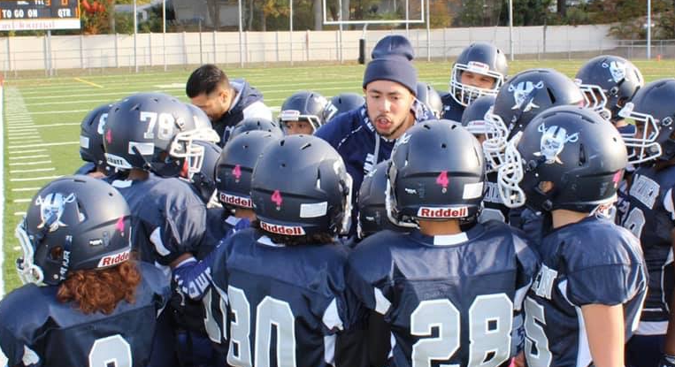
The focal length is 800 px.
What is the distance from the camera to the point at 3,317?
10.2 feet

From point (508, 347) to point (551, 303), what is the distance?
0.25m

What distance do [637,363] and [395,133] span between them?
5.70ft

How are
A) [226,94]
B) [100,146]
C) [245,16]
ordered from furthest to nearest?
[245,16]
[226,94]
[100,146]

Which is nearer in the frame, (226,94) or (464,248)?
(464,248)

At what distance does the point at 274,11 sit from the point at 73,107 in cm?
2745

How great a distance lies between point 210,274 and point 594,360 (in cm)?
165

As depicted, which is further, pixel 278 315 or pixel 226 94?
pixel 226 94

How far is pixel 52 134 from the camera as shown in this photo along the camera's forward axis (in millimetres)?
17354

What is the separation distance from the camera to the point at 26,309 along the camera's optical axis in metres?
3.11

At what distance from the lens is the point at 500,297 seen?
2.94 meters

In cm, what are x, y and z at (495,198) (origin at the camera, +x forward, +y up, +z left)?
(420, -8, -84)

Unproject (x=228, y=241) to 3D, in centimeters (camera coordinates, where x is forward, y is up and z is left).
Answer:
(335, -25, 46)

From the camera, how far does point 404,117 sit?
4.42m

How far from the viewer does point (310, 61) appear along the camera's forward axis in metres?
45.7

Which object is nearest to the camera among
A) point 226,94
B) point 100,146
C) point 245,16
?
point 100,146

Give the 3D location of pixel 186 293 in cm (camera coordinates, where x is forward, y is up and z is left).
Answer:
(371, -51, 70)

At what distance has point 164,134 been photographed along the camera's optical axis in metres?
4.10

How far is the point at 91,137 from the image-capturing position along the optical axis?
4.93 metres

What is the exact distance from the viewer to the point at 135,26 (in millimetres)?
41495

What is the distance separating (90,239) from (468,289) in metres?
1.51

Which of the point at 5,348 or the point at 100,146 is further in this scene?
the point at 100,146

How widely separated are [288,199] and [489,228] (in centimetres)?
80
